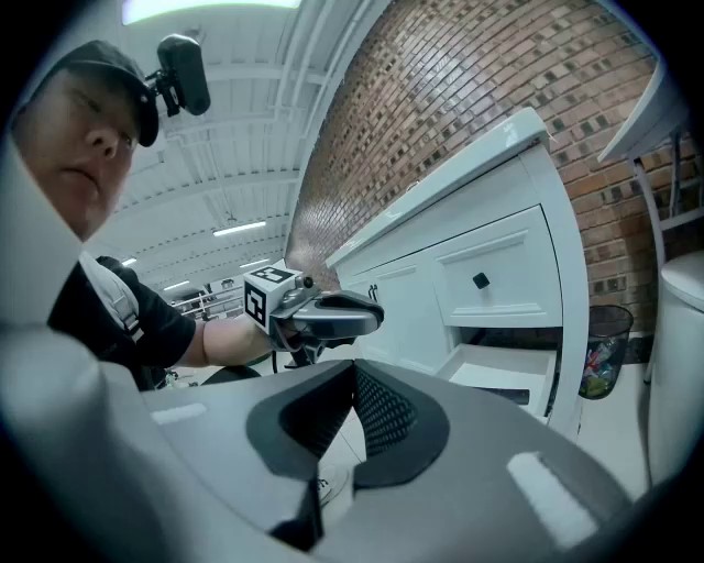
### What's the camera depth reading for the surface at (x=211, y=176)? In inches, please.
The surface at (x=211, y=176) sits about 76.8 in away.

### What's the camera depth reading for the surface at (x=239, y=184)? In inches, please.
The surface at (x=239, y=184) sits about 88.1 in away.

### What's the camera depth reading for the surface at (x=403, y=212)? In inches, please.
The surface at (x=403, y=212) sits about 15.7 in away.

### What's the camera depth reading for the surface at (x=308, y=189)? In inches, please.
The surface at (x=308, y=189) sits about 92.7 in away.

